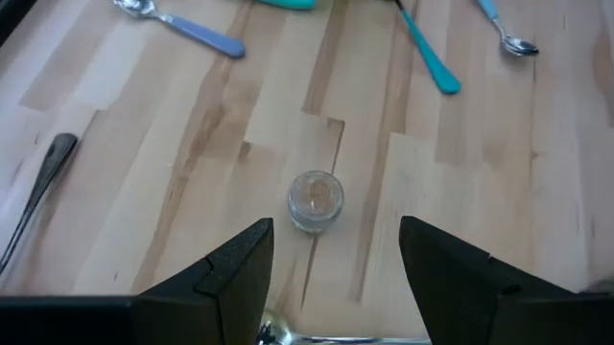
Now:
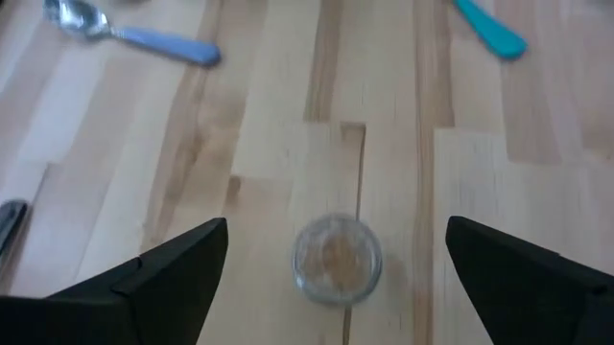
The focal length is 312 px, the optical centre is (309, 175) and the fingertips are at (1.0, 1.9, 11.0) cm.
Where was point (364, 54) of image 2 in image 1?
[351, 72]
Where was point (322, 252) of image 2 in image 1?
[310, 188]
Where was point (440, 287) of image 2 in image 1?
[377, 236]
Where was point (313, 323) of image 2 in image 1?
[291, 245]
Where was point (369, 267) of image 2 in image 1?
[336, 202]
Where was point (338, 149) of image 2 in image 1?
[323, 134]
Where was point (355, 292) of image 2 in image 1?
[326, 216]
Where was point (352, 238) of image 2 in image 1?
[329, 182]
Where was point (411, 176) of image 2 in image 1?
[370, 162]
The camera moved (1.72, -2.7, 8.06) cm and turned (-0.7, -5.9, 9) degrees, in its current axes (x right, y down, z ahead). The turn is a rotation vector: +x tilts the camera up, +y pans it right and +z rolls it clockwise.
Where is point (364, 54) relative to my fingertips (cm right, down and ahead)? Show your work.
Match in image 1: (351, 72)
Lens distortion: small
Without the rotation = (351, 72) rotated by (0.7, 5.9, -9) degrees = (367, 58)
Disparity in y = 58 - 54 = 4 px, too small to triangulate
Depth ≈ 22.8 cm
Right of the camera = (x - centre x) × depth / focal length = (364 - 309) × 22.8 / 312 = 4.0 cm
Down from the camera = (y - centre y) × depth / focal length = (54 - 175) × 22.8 / 312 = -8.8 cm
From the fingertips = (right, down, depth) - fingertips = (4.0, -8.8, 22.8) - (1.0, 1.9, 11.0) = (3.0, -10.7, 11.8) cm
Between the fingers? no
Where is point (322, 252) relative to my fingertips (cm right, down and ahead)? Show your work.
Match in image 1: (310, 188)
Lens distortion: small
Without the rotation = (310, 188) rotated by (0.7, 5.9, -9) degrees = (344, 181)
Disparity in y = 181 - 252 = -71 px
Pixels from centre = 181 - 175 = 6 px
Depth = (focal length × move down - pixels from centre × move ahead) / disparity = (312 × (-2.7) - 6 × 8.06) / (-71) = (-842.4 - 48.36) / (-71) = -890.76 / (-71) = 12.5 cm
Right of the camera = (x - centre x) × depth / focal length = (322 - 309) × 12.5 / 312 = 0.5 cm
Down from the camera = (y - centre y) × depth / focal length = (252 - 175) × 12.5 / 312 = 3.1 cm
From the fingertips = (right, down, depth) - fingertips = (0.5, 3.1, 12.5) - (1.0, 1.9, 11.0) = (-0.5, 1.2, 1.5) cm
Between the fingers? maybe
